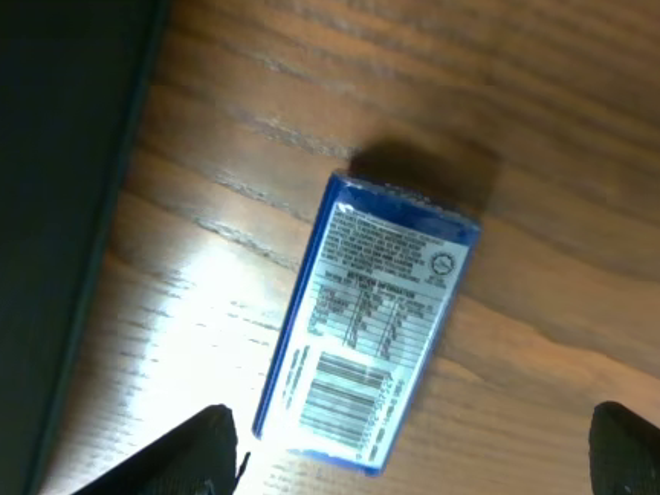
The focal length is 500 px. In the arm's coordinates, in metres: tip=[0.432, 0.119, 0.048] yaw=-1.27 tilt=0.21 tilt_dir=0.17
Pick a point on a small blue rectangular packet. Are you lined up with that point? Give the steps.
Small blue rectangular packet: pixel (367, 332)
Where the gripper would land: (402, 367)
Offset right in the picture ≈ -0.008 m
Offset up in the picture ≈ 0.010 m
Picture right, in the arm's axes = (cos(yaw), sin(yaw)) = (cos(-1.27), sin(-1.27)) = (0.296, -0.955)
Picture up, in the arm's axes = (-sin(yaw), cos(yaw)) = (0.955, 0.296)
Move = offset right · picture right + offset up · picture up = -0.008 · (0.296, -0.955) + 0.010 · (0.955, 0.296) = (0.007, 0.011) m
New position = tip + move = (0.432, 0.119) + (0.007, 0.011) = (0.439, 0.130) m
Length of the move = √(0.007² + 0.011²) = 0.013 m
Lined up (within 0.02 m)? 0.013 < 0.02, so yes
